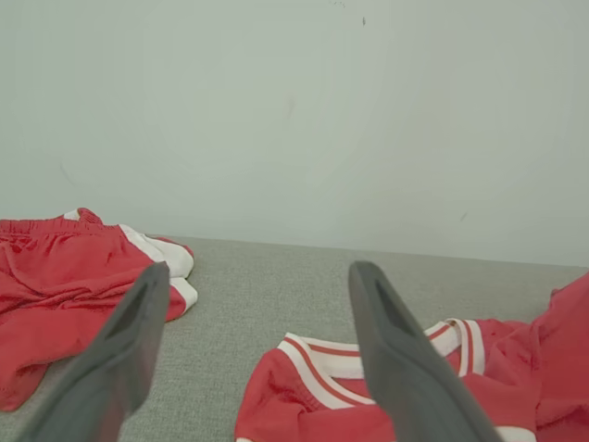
- farther from lens, point (241, 30) or point (484, 359): Point (241, 30).
- nearer of point (505, 298) and point (375, 210): Point (505, 298).
- point (343, 144) distance from viewpoint: 62.9 centimeters.
- point (397, 55) observed depth: 59.9 centimeters.
- viewer distance to point (180, 8): 57.2 centimeters.
